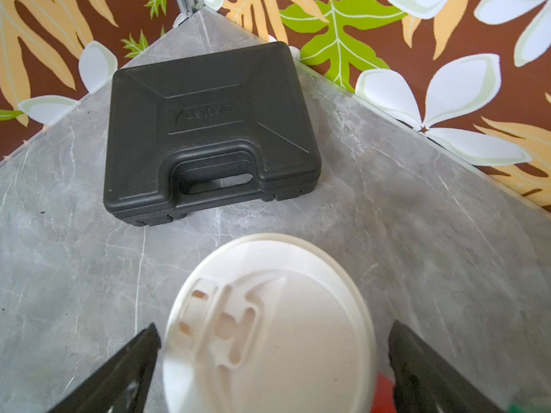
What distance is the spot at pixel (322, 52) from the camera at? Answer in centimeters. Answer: That's 37.4 cm.
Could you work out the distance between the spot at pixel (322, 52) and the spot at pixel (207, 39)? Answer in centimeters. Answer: Roughly 19.6 cm.
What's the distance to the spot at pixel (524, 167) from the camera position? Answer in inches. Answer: Close to 12.0 in.
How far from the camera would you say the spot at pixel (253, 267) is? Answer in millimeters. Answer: Approximately 102 mm.
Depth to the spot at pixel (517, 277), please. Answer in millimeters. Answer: 274 mm.
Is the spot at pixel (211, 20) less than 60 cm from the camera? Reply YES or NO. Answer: YES
